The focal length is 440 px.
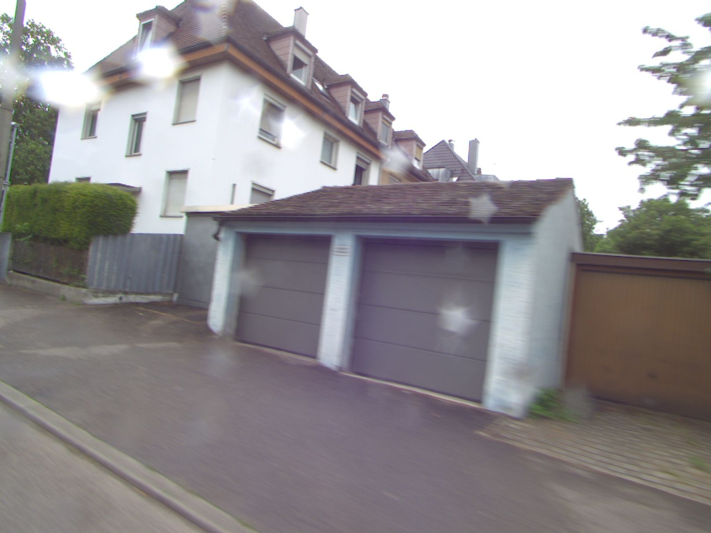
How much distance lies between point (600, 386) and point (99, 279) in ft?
33.8

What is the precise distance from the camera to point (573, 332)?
801 cm

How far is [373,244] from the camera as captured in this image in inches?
284

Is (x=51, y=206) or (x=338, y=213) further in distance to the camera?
(x=51, y=206)

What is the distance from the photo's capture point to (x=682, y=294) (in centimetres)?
715

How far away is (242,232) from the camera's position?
8.52m

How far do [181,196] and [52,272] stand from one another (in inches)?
178

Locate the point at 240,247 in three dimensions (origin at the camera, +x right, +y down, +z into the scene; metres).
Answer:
(-2.24, -0.36, 8.74)

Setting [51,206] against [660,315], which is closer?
[660,315]

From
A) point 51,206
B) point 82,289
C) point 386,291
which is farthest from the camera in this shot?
point 51,206

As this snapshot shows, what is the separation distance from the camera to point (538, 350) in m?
6.13

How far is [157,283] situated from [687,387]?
1105cm

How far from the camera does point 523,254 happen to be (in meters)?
5.58

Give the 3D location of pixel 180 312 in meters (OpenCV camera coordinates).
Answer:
(-3.83, 0.97, 9.79)

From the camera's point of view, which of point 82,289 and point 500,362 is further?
point 82,289

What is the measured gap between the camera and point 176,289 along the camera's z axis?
1109cm

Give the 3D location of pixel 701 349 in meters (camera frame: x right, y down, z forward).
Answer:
(5.71, 1.32, 6.93)

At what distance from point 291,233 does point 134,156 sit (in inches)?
408

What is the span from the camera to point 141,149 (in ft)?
49.7

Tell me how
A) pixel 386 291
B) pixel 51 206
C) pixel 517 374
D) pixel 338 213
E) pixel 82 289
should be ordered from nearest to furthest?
pixel 517 374 < pixel 386 291 < pixel 338 213 < pixel 82 289 < pixel 51 206

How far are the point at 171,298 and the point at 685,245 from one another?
16.9m

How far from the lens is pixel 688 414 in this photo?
6.91 metres

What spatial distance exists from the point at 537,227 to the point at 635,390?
4.03 meters
